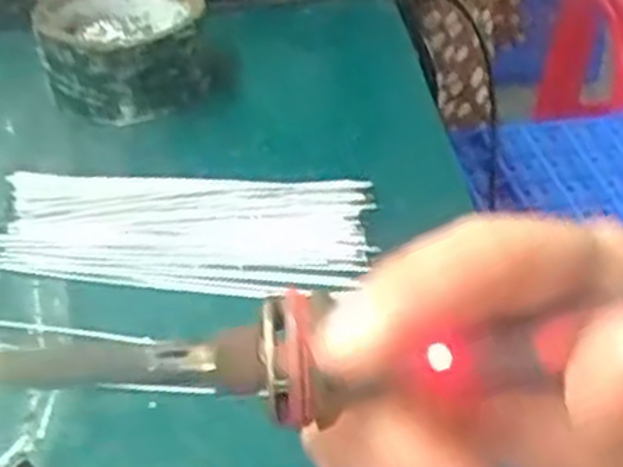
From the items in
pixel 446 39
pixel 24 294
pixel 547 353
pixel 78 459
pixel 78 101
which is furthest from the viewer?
pixel 446 39

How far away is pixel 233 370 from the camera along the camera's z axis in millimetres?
205

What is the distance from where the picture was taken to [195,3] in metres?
0.553

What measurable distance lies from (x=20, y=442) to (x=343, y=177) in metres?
0.187

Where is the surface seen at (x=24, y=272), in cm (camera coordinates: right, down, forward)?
(-11.5, 1.6, 42.8)

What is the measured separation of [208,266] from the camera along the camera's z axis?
0.425 meters

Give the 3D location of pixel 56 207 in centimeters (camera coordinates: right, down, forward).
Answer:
(-10.8, -1.1, 45.4)

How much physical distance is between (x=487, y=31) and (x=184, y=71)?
0.763 meters

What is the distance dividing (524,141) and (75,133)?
72.1 cm

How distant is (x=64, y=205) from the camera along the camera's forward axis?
45.4cm

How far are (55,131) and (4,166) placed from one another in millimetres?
38

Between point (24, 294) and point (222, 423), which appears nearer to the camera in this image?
point (222, 423)

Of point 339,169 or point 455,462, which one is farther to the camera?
point 339,169

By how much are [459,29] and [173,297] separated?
2.661 feet

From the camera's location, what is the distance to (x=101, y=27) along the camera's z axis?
54.0cm

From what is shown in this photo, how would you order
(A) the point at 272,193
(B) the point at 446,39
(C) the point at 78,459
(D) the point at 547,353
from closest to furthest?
(D) the point at 547,353 < (C) the point at 78,459 < (A) the point at 272,193 < (B) the point at 446,39

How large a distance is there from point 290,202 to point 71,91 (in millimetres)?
137

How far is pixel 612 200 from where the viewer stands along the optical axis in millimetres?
1101

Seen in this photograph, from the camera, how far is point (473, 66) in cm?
120.3

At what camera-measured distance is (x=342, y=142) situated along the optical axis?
499 mm

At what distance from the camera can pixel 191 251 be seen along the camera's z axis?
43.1cm

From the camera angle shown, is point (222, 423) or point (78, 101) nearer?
point (222, 423)

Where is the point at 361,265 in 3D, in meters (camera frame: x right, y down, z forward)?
(0.020, 0.013, 0.427)
